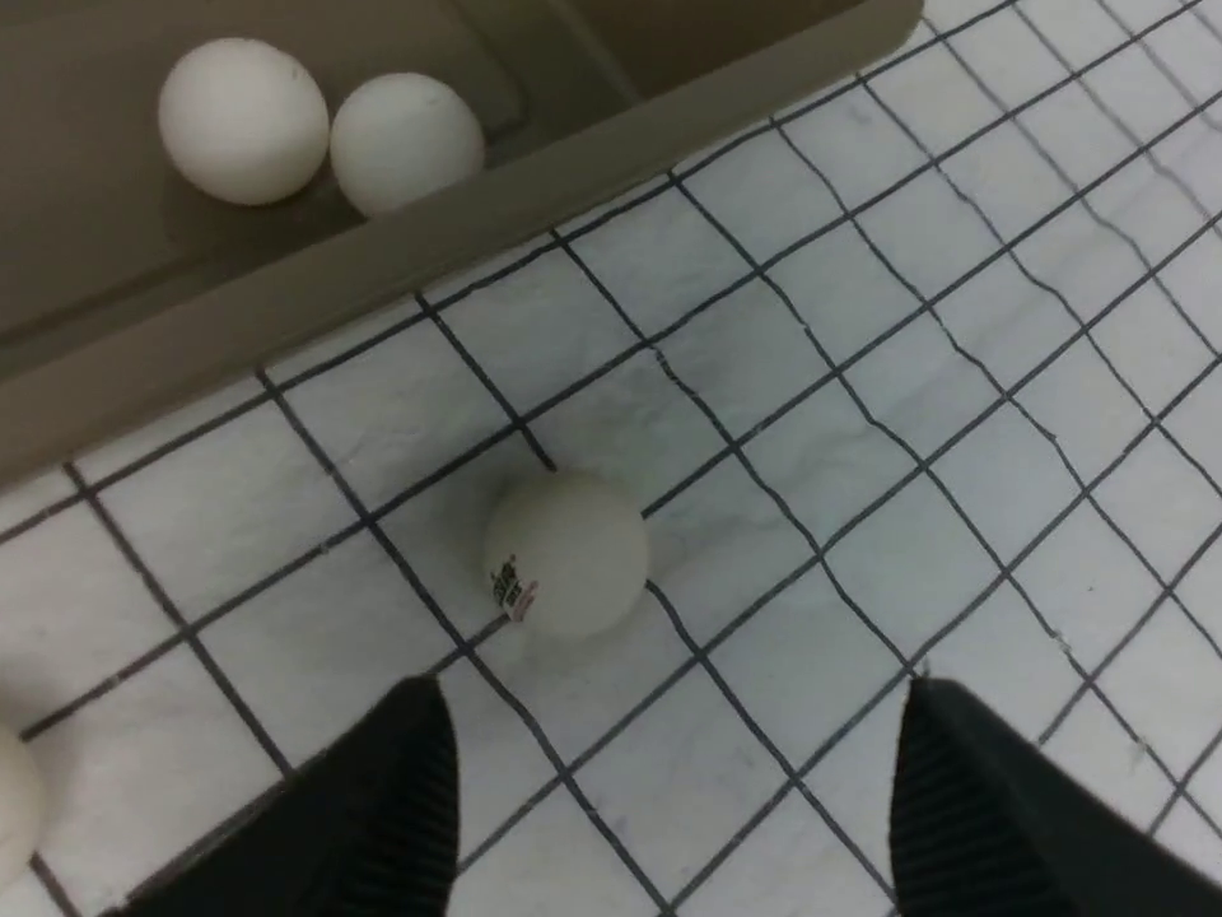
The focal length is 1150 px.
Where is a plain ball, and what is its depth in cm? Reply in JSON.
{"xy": [241, 99], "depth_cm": 28.1}
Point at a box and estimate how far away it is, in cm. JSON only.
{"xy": [66, 294], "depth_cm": 28.6}
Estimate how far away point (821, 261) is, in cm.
40.1
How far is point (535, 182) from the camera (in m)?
0.25
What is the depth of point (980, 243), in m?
0.44
